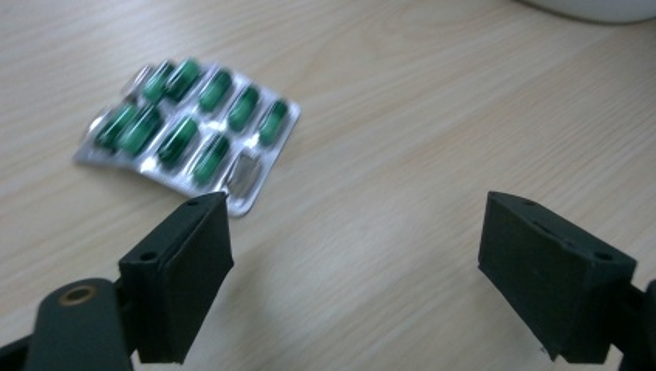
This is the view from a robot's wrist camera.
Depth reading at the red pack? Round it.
I'd need a view that shows the red pack, and this one doesn't.
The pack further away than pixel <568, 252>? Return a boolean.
true
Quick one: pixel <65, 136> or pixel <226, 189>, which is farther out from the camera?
Pixel <65, 136> sits farther back.
